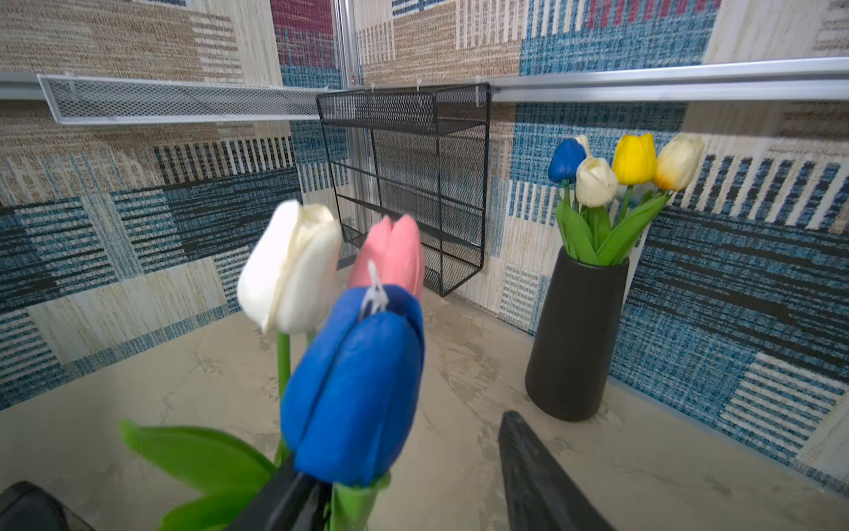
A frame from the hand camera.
If y counts upward from the bottom of the image, does max(y of the black vase, y of the yellow tulip at x=635, y=161) equal the y of the black vase?
A: yes
B: no
-> B: no
Should a hand pushing the blue tulip at x=570, y=153 toward the gripper rest on its left side, camera's view?
A: no
B: yes
-> A: no
Would the NumPy slice img[:, :img.shape[1] // 2] include the black vase?
A: no
B: yes
-> A: no
